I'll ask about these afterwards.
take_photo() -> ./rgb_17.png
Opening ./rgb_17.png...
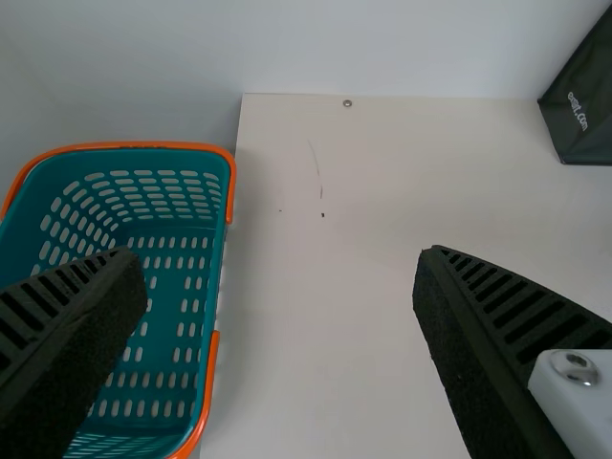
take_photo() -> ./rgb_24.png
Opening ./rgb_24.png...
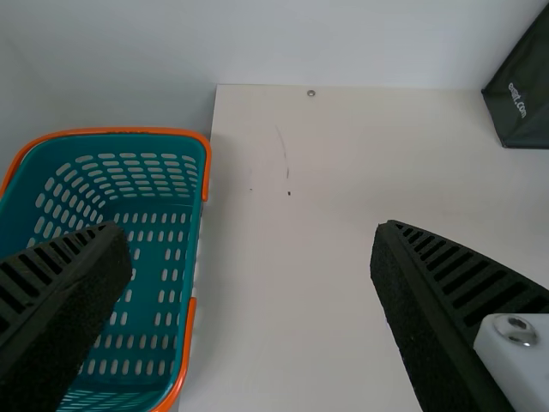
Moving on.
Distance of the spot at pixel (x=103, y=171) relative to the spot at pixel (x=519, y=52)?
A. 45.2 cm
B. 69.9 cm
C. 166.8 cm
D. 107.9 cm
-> B
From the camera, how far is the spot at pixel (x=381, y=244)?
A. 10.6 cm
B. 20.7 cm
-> A
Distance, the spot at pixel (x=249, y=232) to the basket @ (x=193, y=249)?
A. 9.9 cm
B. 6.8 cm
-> A
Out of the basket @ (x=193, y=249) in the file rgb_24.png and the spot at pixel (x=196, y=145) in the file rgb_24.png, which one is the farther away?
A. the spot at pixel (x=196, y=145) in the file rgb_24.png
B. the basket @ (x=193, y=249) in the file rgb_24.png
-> A
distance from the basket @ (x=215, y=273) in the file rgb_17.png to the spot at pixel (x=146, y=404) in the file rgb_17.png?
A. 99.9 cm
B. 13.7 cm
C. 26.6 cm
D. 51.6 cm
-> C
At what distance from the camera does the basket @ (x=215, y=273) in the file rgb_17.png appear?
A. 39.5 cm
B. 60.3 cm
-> A
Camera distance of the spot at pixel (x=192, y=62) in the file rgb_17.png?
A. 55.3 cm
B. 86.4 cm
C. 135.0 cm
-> A
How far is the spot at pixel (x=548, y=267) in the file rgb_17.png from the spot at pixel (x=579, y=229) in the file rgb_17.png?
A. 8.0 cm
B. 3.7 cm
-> A
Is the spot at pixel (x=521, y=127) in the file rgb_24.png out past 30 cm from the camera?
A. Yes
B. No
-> A
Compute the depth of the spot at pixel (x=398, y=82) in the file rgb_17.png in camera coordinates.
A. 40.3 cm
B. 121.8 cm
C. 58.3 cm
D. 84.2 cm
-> C
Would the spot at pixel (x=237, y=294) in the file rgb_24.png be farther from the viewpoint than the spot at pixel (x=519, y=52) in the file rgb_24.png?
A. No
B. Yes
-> A
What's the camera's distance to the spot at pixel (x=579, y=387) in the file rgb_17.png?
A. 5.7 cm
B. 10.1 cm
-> A
